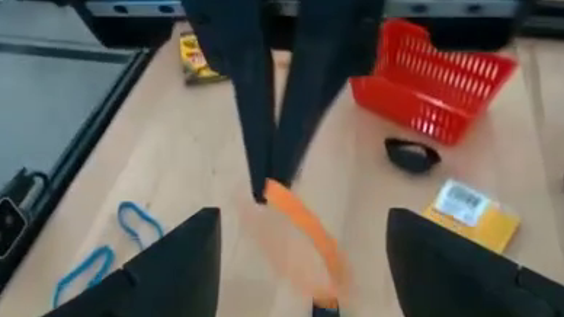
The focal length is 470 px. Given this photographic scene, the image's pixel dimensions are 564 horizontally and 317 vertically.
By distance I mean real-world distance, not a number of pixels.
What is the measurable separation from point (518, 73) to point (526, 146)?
0.126 meters

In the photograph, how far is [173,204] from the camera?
1.511 ft

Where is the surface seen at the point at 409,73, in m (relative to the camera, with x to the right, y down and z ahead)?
(0.155, -0.104, 0.579)

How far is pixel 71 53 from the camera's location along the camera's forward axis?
206.7cm

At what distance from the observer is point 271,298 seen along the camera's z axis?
39.2cm

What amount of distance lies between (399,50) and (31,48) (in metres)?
2.034

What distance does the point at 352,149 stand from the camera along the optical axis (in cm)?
50.4

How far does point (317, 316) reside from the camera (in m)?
0.367

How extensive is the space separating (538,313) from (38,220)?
18.41 inches

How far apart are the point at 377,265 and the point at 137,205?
23.4 centimetres

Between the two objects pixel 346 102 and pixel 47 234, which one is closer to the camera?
pixel 47 234

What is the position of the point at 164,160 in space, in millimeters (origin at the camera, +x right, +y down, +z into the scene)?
(-125, 2, 501)

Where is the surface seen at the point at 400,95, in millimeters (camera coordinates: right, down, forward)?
(123, -66, 495)

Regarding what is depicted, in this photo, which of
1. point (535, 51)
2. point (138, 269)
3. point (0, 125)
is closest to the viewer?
point (138, 269)

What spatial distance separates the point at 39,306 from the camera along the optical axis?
39.1cm

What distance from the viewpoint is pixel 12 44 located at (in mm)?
2137

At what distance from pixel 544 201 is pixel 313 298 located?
0.797ft

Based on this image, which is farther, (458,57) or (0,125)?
(0,125)

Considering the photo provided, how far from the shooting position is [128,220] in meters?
0.448

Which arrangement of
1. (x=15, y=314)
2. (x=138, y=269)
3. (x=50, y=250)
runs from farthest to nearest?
(x=50, y=250) > (x=15, y=314) > (x=138, y=269)

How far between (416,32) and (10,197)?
1.531ft

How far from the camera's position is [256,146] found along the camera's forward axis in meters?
0.157

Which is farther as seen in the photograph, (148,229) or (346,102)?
(346,102)
